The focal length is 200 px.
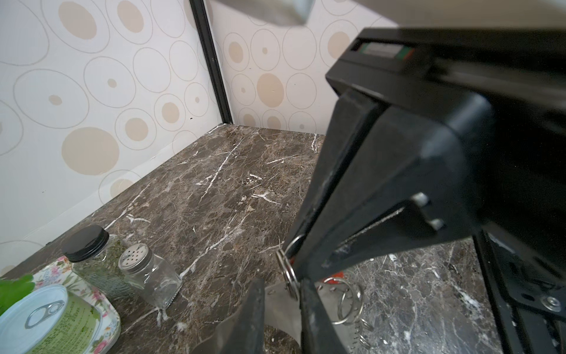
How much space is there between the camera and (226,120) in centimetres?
80.3

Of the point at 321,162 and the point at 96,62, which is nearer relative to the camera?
the point at 321,162

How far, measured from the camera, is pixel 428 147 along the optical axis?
50mm

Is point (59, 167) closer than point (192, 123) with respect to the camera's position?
Yes

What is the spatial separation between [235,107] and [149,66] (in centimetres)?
30.6

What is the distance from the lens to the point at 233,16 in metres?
0.595

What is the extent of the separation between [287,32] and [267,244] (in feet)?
1.754

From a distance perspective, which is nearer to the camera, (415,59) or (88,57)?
(415,59)

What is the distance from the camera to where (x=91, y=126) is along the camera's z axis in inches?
17.83

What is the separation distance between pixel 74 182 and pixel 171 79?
35.0 centimetres

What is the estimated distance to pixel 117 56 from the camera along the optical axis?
0.471 m

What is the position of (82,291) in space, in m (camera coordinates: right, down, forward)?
(-0.297, 0.161, 0.296)

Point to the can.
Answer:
[40,321]

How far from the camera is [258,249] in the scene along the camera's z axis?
32.6cm

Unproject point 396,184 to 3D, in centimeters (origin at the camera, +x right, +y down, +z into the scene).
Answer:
(3.4, 0.2, 5.8)

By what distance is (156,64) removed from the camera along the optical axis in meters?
0.551

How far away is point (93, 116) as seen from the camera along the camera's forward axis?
454mm

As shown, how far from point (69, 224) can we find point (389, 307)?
0.640m
